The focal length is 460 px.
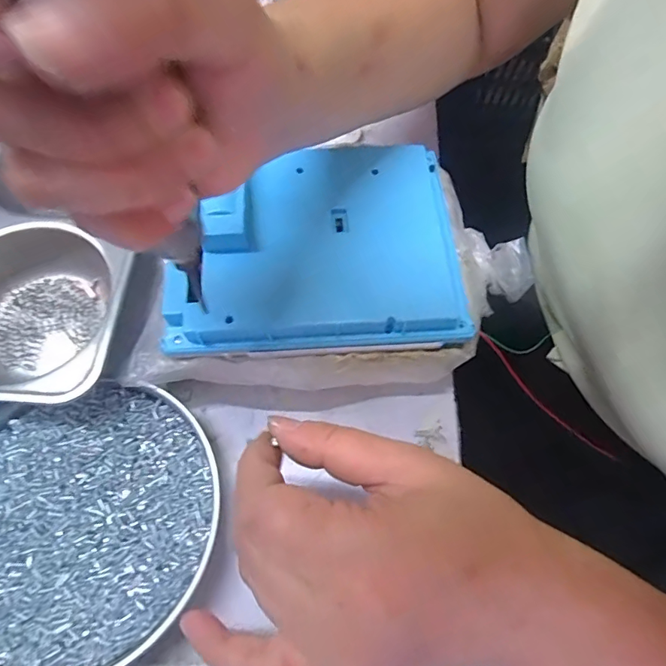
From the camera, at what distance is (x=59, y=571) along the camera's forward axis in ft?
0.739

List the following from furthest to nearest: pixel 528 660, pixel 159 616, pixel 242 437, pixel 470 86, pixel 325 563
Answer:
pixel 470 86 > pixel 242 437 > pixel 159 616 > pixel 528 660 > pixel 325 563

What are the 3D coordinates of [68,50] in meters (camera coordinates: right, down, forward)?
(-0.049, -0.052, 0.083)

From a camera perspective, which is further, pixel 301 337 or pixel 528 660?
pixel 301 337

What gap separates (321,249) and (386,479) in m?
0.132

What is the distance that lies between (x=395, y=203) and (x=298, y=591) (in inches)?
8.11

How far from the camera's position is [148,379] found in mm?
244

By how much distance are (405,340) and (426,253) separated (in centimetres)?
5.3

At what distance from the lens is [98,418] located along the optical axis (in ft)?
0.825

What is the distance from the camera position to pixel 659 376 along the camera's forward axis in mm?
200

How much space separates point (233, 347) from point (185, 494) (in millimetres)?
81

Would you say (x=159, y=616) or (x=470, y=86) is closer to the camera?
(x=159, y=616)

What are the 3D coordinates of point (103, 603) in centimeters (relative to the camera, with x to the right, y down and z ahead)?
(-10.7, 12.6, 21.8)

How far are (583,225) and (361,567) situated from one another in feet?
0.609

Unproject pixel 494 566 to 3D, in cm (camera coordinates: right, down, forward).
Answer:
(5.2, 7.4, 15.3)

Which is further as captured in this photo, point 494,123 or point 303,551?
point 494,123

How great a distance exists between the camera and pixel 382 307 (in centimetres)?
23.9

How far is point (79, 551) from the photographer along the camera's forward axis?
0.753 ft

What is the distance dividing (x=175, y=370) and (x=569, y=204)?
0.709 feet

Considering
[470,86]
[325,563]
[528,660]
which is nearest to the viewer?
[325,563]

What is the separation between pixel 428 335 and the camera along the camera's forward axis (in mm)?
244

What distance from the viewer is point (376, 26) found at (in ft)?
0.665

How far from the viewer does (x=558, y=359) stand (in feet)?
1.080
